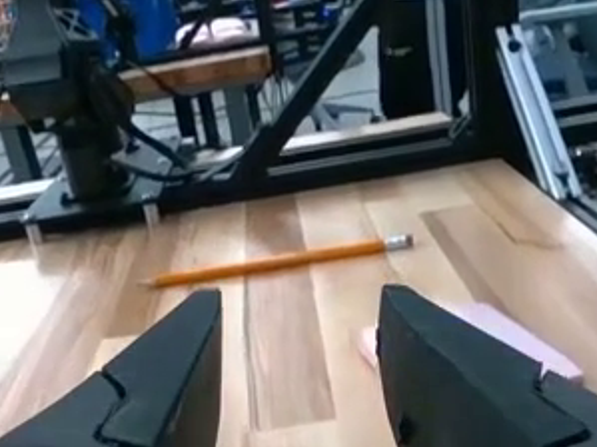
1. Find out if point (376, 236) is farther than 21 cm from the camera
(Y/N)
Y
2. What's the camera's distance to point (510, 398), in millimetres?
Roughly 71 mm
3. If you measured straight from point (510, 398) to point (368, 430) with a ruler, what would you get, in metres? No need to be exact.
Roughly 0.23 m
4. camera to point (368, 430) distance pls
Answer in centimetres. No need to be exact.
Roughly 29 cm
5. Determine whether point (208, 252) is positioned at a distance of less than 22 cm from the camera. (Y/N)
N
